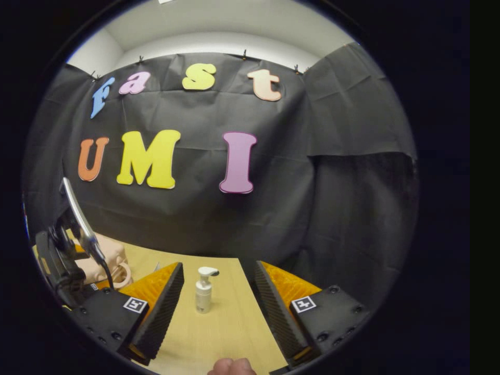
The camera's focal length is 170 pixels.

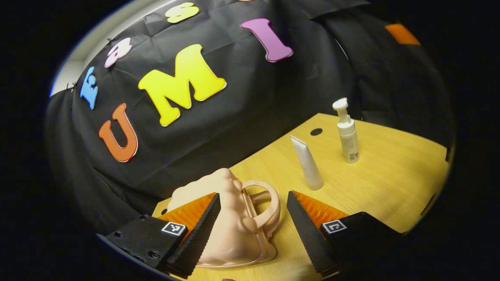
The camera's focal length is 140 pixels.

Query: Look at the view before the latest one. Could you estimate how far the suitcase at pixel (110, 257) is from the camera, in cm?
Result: 32.7
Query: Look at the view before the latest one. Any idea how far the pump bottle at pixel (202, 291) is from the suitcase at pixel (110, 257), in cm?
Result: 31.8
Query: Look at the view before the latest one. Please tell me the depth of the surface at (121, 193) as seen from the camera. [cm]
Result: 63.7
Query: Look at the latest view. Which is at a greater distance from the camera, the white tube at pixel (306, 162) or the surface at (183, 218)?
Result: white tube at pixel (306, 162)
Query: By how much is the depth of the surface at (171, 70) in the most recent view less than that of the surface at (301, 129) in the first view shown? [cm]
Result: 47.1
